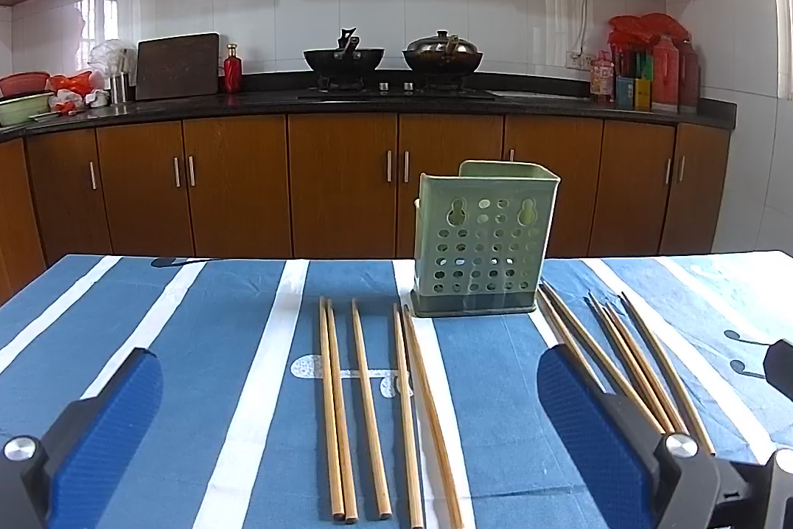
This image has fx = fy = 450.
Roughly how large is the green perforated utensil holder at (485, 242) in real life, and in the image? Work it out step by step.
Actual size: about 15.7 cm
Opposite edges: (480, 314), (489, 160)
Apparent size = sqrt((489 - 480)^2 + (314 - 160)^2) = 154 px
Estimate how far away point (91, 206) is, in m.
1.60
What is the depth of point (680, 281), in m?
0.49
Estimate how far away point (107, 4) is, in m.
1.86
